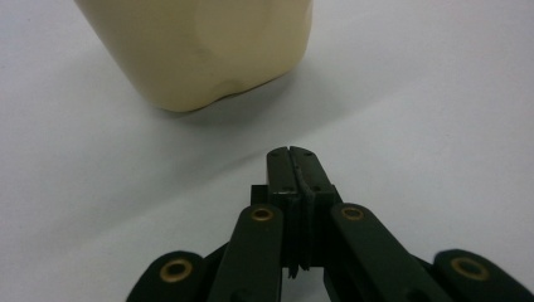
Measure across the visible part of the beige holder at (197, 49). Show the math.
True span: about 7.6 cm
Opposite edges: (112, 55), (301, 55)
Apparent span = 301 - 112 = 189 px
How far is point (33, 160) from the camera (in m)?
0.118
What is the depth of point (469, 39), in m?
0.154
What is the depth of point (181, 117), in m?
0.128
